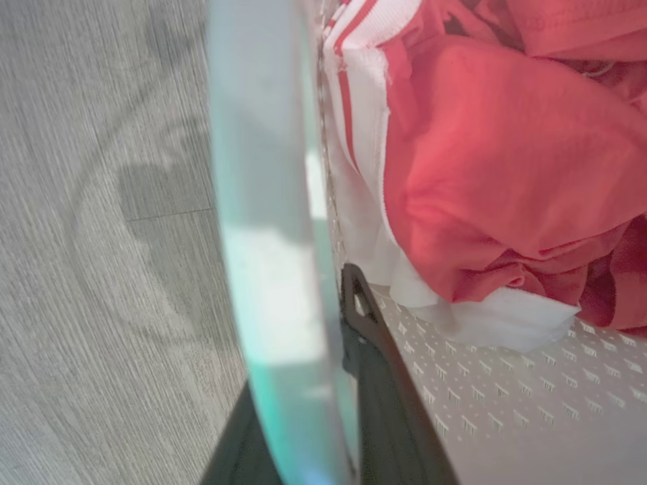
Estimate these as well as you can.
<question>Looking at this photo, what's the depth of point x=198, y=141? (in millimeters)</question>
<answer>189 millimeters.</answer>
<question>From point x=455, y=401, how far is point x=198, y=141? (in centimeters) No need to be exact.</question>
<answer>19 centimeters.</answer>
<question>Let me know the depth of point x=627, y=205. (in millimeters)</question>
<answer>137 millimeters.</answer>
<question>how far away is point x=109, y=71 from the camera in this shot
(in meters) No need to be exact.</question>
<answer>0.17 meters.</answer>
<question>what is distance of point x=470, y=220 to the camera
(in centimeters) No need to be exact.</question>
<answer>15 centimeters.</answer>
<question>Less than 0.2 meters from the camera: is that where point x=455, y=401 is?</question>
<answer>Yes.</answer>
